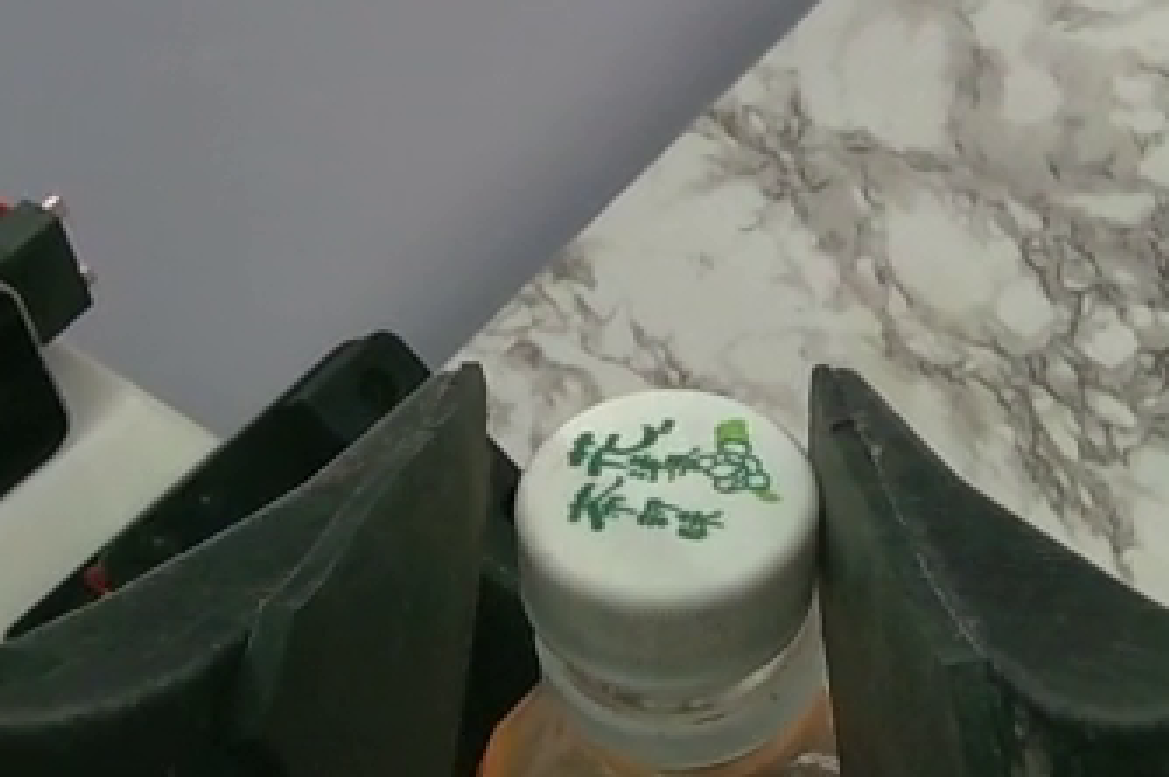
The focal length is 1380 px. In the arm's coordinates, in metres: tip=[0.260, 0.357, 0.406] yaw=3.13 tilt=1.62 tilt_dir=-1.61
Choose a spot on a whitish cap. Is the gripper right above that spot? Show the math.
Whitish cap: pixel (670, 505)
Spot straight below the gripper: below the image
Gap right in the image ≈ 0.006 m
Gap up in the image ≈ -0.017 m (measured in the arm's xy plane; from this camera angle, the point appears above the landing spot)
Image right, in the arm's axes = (cos(yaw), sin(yaw)) = (cos(3.13), sin(3.13)) = (-1.000, 0.012)
Image up, in the arm's axes = (-sin(yaw), cos(yaw)) = (-0.012, -1.000)
Move = gap right · image right + gap up · image up = 0.006 · (-1.000, 0.012) + (-0.017) · (-0.012, -1.000) = (-0.006, 0.017) m
New position = tip + move = (0.260, 0.357) + (-0.006, 0.017) = (0.254, 0.374) m
Length of the move = √((-0.006)² + 0.017²) = 0.018 m
Lined up (within 0.02 m)? 0.018 < 0.02, so yes
